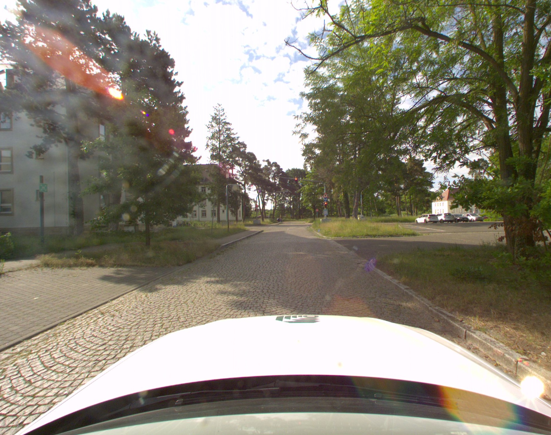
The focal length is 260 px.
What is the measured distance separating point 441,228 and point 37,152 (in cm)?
3577

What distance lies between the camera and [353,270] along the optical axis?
7492mm

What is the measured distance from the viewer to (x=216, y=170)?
5191 centimetres

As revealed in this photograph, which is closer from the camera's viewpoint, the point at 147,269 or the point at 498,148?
the point at 498,148

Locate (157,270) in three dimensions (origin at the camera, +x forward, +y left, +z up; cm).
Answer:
(880, 373, -169)

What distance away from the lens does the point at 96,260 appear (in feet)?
32.9

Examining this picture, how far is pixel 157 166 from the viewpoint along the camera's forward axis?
11861 mm

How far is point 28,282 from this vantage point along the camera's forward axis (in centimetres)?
738

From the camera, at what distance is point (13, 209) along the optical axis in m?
28.4

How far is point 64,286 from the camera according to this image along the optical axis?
6.95 metres

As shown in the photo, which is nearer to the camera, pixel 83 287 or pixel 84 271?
pixel 83 287

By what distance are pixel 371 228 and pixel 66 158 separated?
83.7ft

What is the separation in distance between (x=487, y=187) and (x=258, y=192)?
5324 cm

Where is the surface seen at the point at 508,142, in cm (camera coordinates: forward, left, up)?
(621, -592, 187)

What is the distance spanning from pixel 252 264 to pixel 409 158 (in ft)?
19.9

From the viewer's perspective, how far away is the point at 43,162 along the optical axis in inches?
917

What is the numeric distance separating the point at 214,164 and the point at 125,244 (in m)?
39.5

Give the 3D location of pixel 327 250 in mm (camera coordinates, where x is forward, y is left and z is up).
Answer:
(11920, -2443, -1476)

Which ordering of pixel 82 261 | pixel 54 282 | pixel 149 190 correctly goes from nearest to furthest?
1. pixel 54 282
2. pixel 82 261
3. pixel 149 190

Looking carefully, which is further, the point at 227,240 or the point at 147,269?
the point at 227,240

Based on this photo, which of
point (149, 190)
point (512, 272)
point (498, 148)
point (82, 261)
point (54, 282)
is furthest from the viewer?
point (149, 190)

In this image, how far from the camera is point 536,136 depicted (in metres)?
6.58

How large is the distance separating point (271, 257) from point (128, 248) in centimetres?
740
